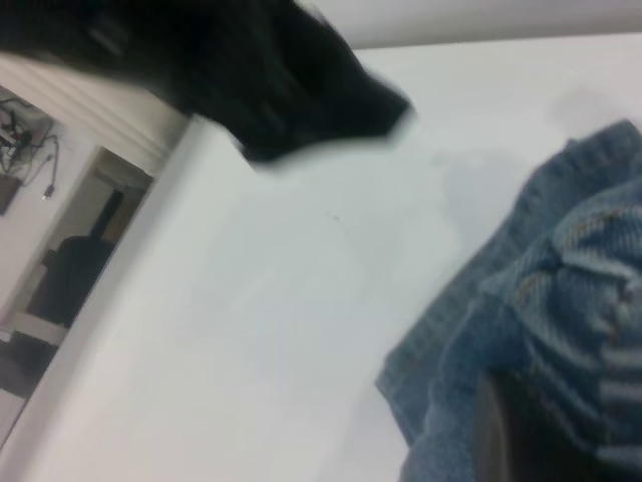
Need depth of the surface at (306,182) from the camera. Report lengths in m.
0.555 metres
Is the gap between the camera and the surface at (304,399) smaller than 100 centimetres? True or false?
True
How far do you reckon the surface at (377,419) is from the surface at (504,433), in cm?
29.5 centimetres
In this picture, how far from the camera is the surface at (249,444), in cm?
44.7 centimetres
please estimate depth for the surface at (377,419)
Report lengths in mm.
376 millimetres
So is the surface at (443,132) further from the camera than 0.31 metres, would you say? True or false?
True
